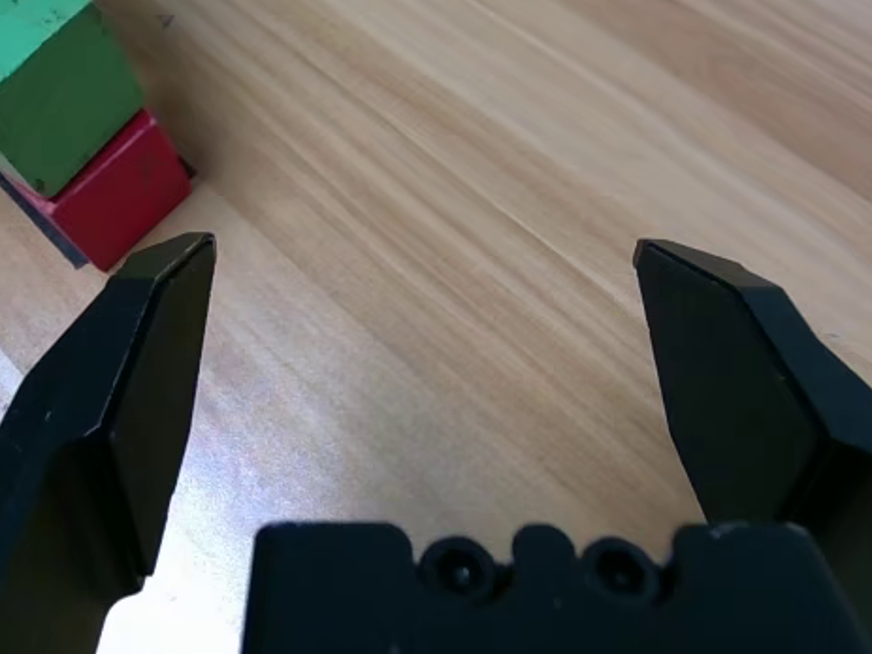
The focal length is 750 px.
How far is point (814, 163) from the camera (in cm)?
23.0
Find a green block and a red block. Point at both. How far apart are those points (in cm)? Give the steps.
Green block: pixel (27, 66), depth ≈ 16.6 cm
Red block: pixel (136, 179), depth ≈ 21.4 cm
Offset in the image plane ≈ 2.5 cm
Depth offset = 21.4 - 16.6 = 4.8 cm
Distance = sqrt(offset in the image plane^2 + depth offset^2) = sqrt(2.5^2 + 4.8^2) = 5.4 cm
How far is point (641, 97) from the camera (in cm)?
24.5
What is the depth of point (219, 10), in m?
0.272
